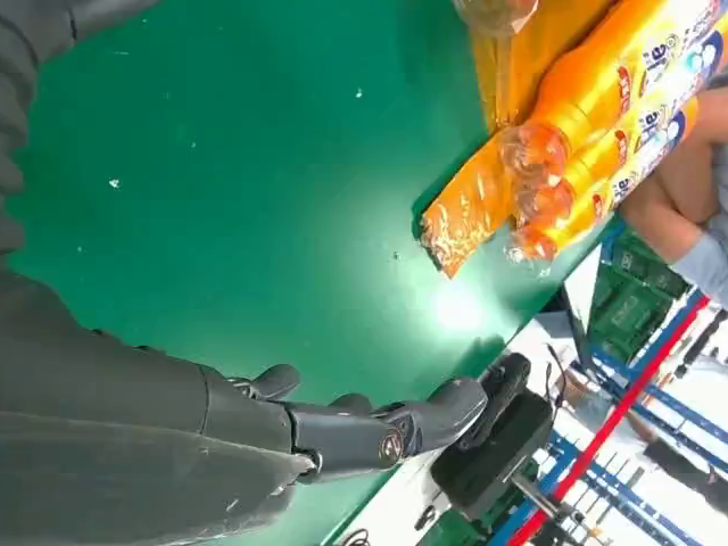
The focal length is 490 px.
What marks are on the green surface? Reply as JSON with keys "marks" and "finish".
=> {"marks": "a few small white specks", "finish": "glossy with a bright light reflection"}
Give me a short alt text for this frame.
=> Robot hand over green table with orange bottles
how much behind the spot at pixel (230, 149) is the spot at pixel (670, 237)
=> Around 53 centimeters deeper.
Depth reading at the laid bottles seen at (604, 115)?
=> Estimated at 44 centimeters.
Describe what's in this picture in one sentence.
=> A dark robotic hand reaches over a shiny green work surface with orange bottles lying at one side, while a person, shelving and crates show in the background.
